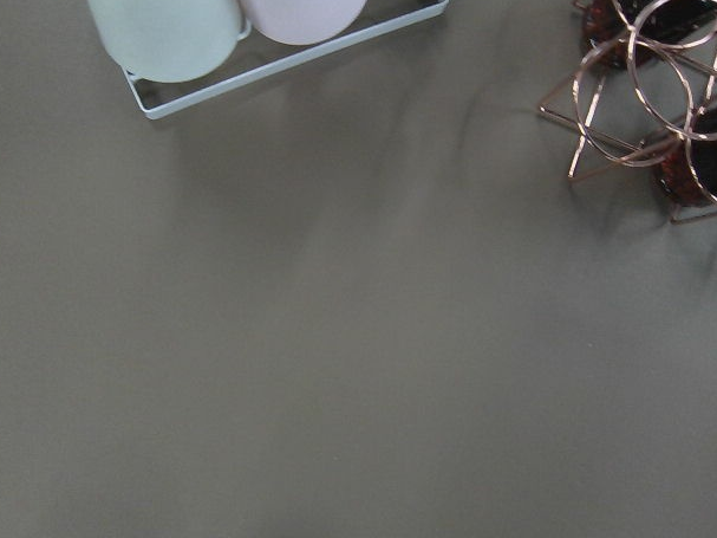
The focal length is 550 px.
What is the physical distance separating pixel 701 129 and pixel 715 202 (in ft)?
0.160

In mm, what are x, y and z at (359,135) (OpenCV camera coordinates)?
(1, -94, 388)

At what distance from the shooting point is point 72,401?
1.162ft

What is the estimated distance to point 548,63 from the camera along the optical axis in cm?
40.7

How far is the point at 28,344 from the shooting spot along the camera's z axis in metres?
0.354

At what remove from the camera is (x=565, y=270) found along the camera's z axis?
1.296ft

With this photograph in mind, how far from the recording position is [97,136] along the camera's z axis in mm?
370

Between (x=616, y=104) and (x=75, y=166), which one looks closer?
(x=75, y=166)

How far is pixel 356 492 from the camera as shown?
367mm

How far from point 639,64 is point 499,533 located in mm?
356

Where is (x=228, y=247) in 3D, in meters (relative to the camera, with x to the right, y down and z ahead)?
(-0.088, -0.014, 0.372)

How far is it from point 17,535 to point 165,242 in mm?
207

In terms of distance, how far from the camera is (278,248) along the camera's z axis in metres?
0.376

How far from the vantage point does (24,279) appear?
14.07 inches

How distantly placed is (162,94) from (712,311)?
424mm

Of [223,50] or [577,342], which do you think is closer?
[223,50]

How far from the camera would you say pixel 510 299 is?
38.9cm

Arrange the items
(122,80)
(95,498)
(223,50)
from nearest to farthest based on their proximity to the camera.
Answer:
(223,50) → (95,498) → (122,80)

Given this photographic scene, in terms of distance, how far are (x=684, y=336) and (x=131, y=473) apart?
39.7 centimetres

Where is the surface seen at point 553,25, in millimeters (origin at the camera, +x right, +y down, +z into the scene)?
(145, -181, 410)

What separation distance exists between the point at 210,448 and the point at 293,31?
0.260m

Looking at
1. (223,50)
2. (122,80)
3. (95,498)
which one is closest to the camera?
(223,50)
